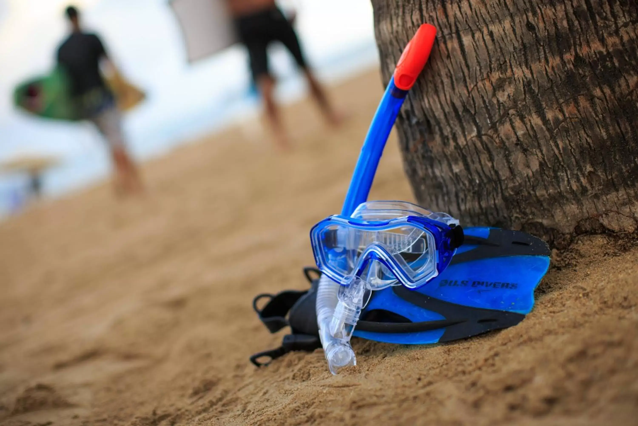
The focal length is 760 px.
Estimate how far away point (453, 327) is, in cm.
83.0
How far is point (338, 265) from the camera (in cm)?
90.3
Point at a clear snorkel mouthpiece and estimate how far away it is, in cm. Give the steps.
Position in the image: (347, 320)
Opposite edges: (335, 373), (356, 278)
Span in pixels = √((356 − 335)² + (373 − 278)²) = 97 px
Real span ≈ 11.3 cm
Distance = focal length × real span / span in pixels = 760 × 11.3 / 97 = 88.5 cm
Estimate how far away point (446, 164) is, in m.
0.927
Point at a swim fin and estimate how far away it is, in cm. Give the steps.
Position in the image: (432, 306)
Opposite edges: (251, 357), (547, 268)
Span in pixels = √((547 − 251)² + (357 − 268)²) = 309 px
Real span ≈ 35.2 cm
Distance = focal length × real span / span in pixels = 760 × 35.2 / 309 = 86.6 cm
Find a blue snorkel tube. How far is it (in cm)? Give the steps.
Position in the image: (362, 190)
Opposite edges: (331, 371), (420, 26)
Span in pixels = √((420 − 331)² + (371 − 26)²) = 356 px
Real span ≈ 42.4 cm
Distance = focal length × real span / span in pixels = 760 × 42.4 / 356 = 90.5 cm
